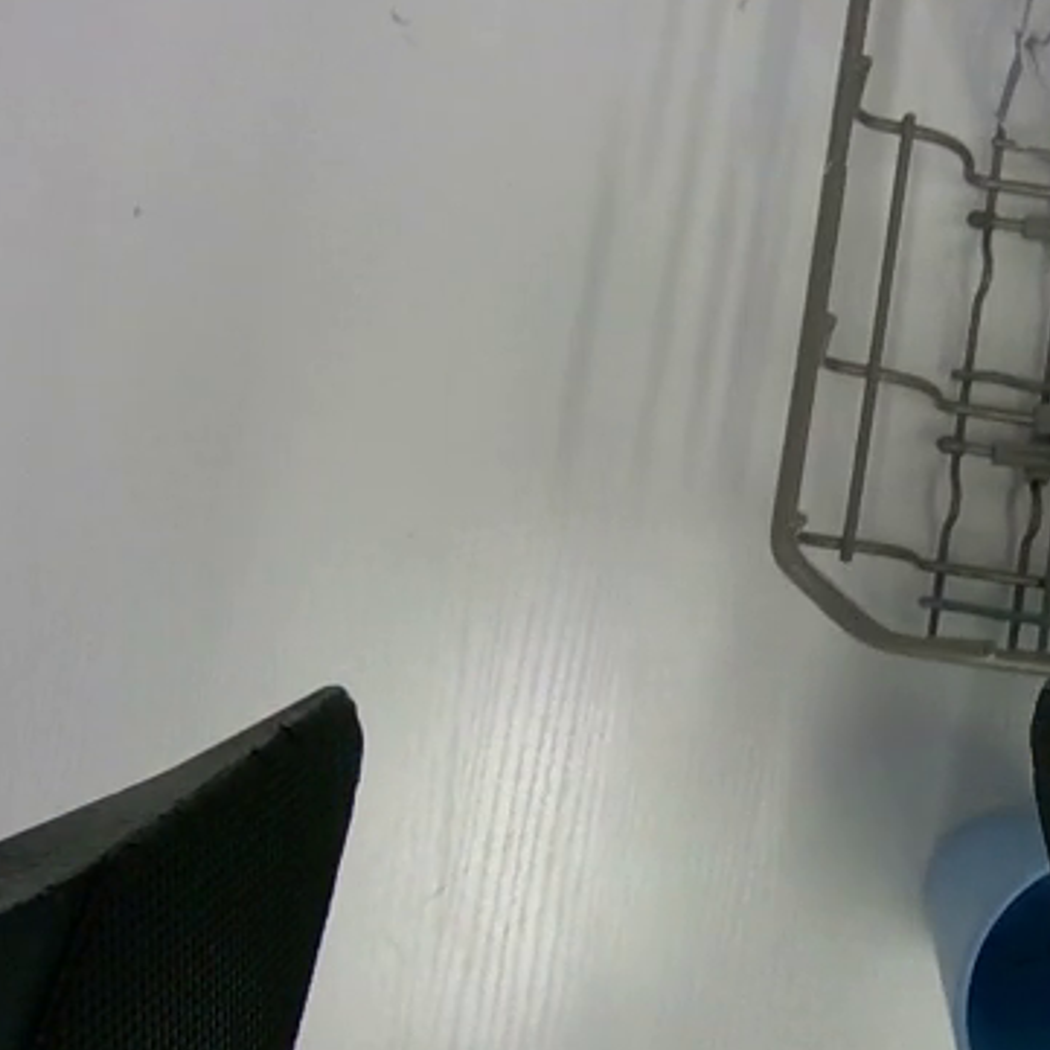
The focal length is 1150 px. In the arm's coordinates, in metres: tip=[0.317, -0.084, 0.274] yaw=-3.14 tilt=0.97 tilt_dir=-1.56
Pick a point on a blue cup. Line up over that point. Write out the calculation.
Blue cup: at (993, 908)
Going straight down, the gripper lands at: (703, 685)
Error right in the picture: about 0.072 m
Error up in the picture: about -0.054 m
Picture right, in the arm's axes = (cos(yaw), sin(yaw)) = (cos(-3.14), sin(-3.14)) = (-1.000, -0.002)
Picture up, in the arm's axes = (-sin(yaw), cos(yaw)) = (0.002, -1.000)
Move = error right * picture right + error up * picture up = 0.072 * (-1.000, -0.002) + (-0.054) * (0.002, -1.000) = (-0.072, 0.054) m
Target = tip + move = (0.317, -0.084) + (-0.072, 0.054) = (0.245, -0.030) m
Distance to move = sqrt((-0.072)^2 + 0.054^2) = 0.090 m
Already lined up (within 0.02 m)? 0.090 >= 0.02, so no
